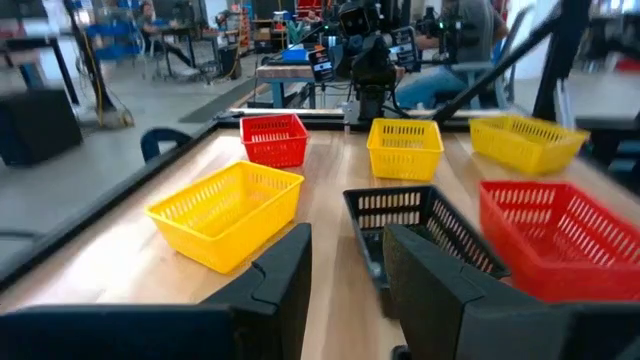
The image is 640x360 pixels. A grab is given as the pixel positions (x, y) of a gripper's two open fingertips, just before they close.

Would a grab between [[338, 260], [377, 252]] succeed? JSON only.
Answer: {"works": true}

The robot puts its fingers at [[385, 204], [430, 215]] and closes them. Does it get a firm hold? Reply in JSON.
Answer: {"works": false, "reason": "finger_hits_object"}

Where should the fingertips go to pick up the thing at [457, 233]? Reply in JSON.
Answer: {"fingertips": [[336, 241], [367, 234]]}

